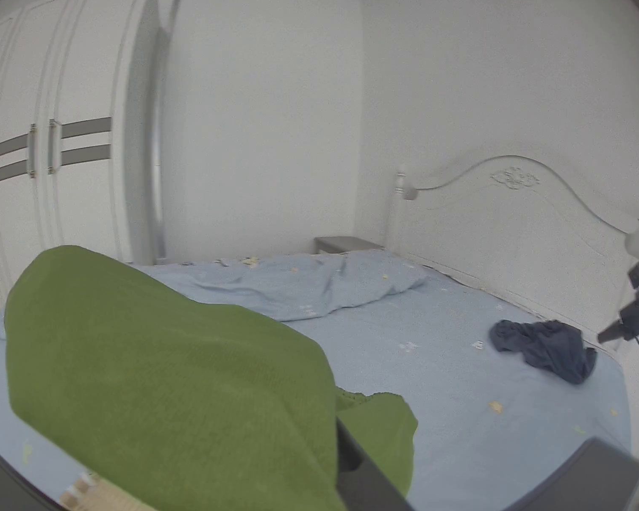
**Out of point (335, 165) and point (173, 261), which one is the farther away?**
That would be point (335, 165).

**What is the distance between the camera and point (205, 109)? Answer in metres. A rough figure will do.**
Point (205, 109) sits about 1.2 m away.

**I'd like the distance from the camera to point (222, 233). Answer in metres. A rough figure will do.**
Roughly 1.4 m from the viewpoint.

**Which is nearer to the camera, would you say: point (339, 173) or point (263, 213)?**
The closer one is point (263, 213).

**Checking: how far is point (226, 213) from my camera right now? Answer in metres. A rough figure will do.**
Estimated at 1.4 m.

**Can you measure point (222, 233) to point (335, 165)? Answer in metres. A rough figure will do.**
1.0 m or so.

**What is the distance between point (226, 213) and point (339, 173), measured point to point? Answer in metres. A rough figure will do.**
Close to 1.0 m.

